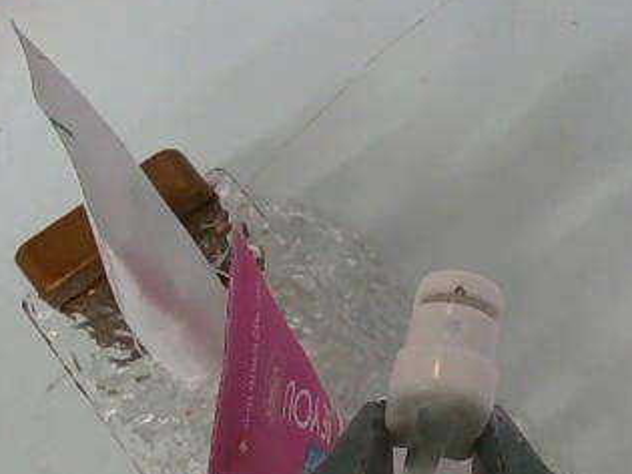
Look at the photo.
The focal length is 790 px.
<question>Estimate the camera's range to the surface at 432,254. (in millimeters) Roughly is fine. Return JSON.</question>
<answer>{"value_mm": 323}</answer>
<question>Order the surface at 508,284 and the surface at 163,254 by distance to the camera: which is closest? Return JSON.</question>
<answer>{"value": "surface at 163,254"}</answer>
<question>How far away does the surface at 558,328 sit from the point where this was shot? (in millimeters) Roughly is fine. Return JSON.</question>
<answer>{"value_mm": 304}</answer>
<question>Please tell me whether the surface at 299,296 or the surface at 273,314 is farther from the camera. Return JSON.</question>
<answer>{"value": "surface at 299,296"}</answer>
<question>Please determine how far apart the surface at 299,296 and the surface at 558,328 are. (in millimeters) Roughly is fine. Return JSON.</question>
<answer>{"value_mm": 115}</answer>
<question>distance camera the surface at 572,67
(in millimeters) Roughly is fine. Return JSON.</question>
<answer>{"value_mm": 352}</answer>
